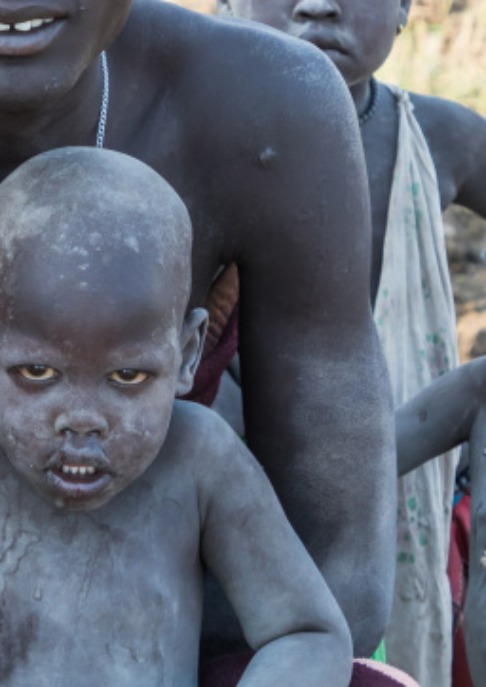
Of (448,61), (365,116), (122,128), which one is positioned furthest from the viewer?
(448,61)

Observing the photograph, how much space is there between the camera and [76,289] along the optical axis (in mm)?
2271

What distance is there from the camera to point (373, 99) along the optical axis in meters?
4.10

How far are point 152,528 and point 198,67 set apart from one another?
71 cm

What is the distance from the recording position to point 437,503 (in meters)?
3.98

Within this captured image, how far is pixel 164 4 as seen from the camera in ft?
9.09

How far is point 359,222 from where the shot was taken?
2.73 meters

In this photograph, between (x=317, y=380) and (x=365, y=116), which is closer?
(x=317, y=380)

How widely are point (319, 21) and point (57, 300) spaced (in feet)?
5.95

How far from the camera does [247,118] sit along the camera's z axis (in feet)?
8.78

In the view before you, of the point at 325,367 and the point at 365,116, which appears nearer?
the point at 325,367

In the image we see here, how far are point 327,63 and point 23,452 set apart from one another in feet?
2.67

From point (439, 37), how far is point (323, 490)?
162 inches

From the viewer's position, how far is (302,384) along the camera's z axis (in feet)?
8.95

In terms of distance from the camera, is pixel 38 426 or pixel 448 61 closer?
pixel 38 426

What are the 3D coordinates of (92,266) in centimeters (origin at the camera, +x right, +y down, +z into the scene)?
(-19, -10, 228)

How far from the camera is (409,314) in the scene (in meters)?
4.10

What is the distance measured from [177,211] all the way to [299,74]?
1.34 feet

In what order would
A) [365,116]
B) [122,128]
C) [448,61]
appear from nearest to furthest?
[122,128] < [365,116] < [448,61]

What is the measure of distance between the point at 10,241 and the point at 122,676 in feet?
1.87

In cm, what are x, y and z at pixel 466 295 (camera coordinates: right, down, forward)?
(66, -14, 546)

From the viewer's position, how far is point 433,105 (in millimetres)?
4310

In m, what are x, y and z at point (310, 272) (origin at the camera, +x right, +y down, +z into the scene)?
(0.10, -0.10, 2.70)
